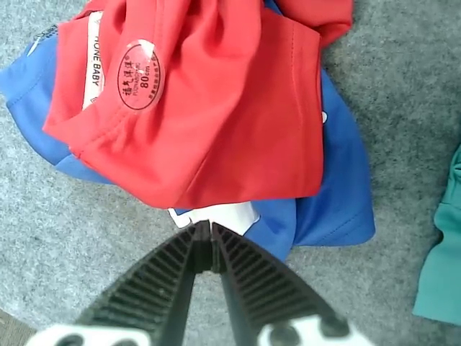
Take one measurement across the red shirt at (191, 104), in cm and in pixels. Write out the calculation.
Real size ≈ 15.3 cm
Edges: (51, 104), (320, 104)
Size in the image = 320 − 51 = 269 px
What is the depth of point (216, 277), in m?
0.271
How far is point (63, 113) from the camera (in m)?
0.169
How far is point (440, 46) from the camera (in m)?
0.234
